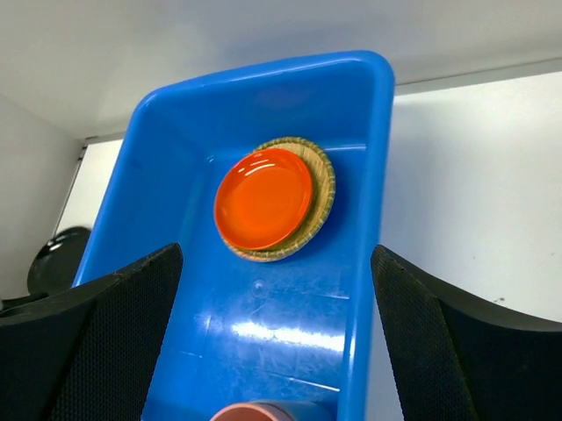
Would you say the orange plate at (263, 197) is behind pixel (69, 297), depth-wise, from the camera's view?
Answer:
yes
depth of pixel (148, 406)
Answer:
about 48.0 cm
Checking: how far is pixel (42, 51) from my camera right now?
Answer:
about 55.6 cm
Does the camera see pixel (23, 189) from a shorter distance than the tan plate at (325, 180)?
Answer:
no
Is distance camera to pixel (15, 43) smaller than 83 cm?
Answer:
yes
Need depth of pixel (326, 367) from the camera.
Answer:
about 40.2 cm
